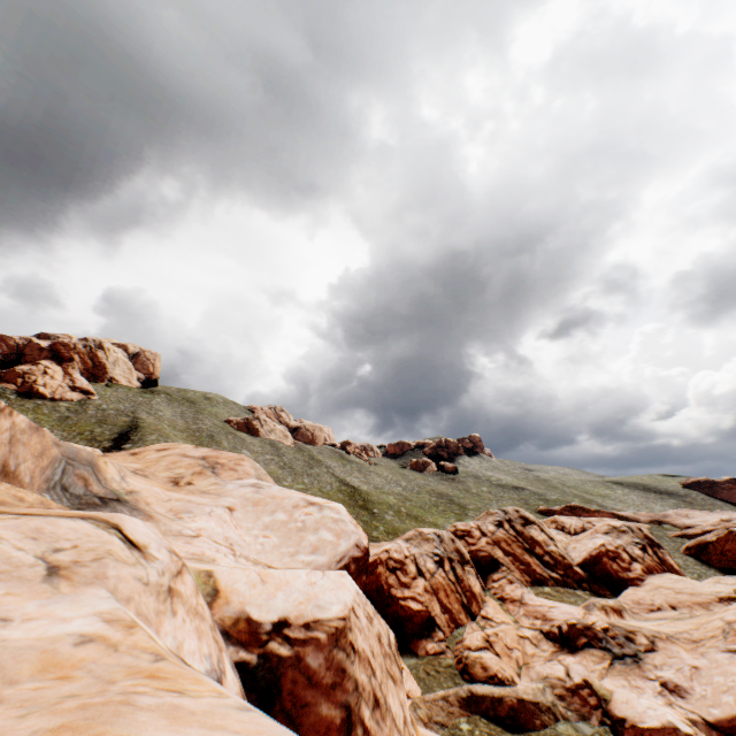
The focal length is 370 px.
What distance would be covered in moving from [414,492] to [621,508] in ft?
141

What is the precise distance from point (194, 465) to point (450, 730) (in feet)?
76.5

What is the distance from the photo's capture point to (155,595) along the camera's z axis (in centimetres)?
682

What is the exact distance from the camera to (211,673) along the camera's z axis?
6.96 meters

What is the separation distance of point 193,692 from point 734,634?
136ft

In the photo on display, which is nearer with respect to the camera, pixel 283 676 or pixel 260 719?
pixel 260 719

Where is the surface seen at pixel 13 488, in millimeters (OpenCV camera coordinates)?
(-9475, 3209, 9828)

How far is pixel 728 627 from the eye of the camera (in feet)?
94.0

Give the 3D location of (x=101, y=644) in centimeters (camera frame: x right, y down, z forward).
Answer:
(-307, 319, 425)

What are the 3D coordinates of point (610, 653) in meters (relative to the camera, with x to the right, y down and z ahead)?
(19.77, 23.33, 30.05)

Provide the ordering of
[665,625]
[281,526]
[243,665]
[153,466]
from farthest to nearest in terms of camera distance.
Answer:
1. [665,625]
2. [153,466]
3. [281,526]
4. [243,665]

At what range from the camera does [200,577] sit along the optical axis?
9844 millimetres

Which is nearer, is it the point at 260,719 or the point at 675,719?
the point at 260,719

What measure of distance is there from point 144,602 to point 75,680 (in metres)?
3.26

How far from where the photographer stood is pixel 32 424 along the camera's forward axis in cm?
1157

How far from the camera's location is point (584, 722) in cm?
2450

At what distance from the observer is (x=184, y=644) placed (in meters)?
6.73

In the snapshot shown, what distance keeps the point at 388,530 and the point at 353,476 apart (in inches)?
969

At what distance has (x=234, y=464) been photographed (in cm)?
2375

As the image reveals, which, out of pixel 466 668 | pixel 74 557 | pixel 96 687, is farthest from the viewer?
pixel 466 668

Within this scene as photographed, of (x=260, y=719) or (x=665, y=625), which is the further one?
(x=665, y=625)

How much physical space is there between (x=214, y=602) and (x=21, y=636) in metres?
6.11

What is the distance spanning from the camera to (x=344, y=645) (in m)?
9.86
